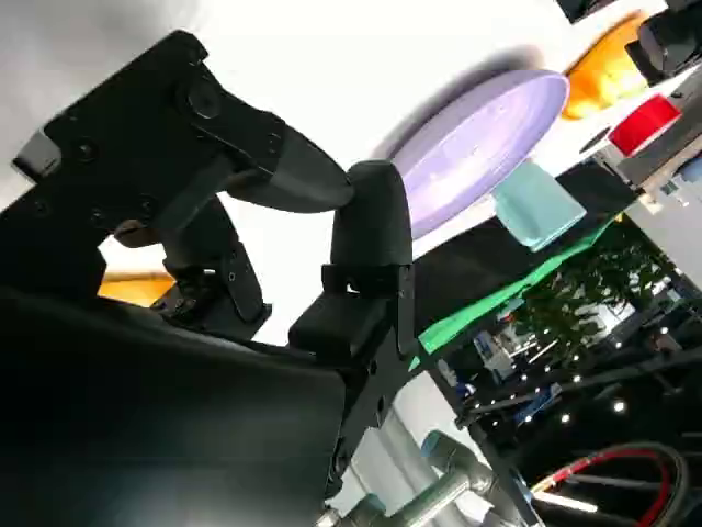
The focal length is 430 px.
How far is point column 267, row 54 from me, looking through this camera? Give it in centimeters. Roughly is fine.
16 centimeters
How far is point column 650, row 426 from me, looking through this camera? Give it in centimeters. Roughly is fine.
433 centimeters
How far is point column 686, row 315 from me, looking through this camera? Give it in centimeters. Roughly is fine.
429 centimeters
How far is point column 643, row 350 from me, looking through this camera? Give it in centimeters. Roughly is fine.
447 centimeters
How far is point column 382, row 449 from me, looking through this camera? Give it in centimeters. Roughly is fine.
176 centimeters
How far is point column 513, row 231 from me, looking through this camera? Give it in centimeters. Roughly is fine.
52 centimeters
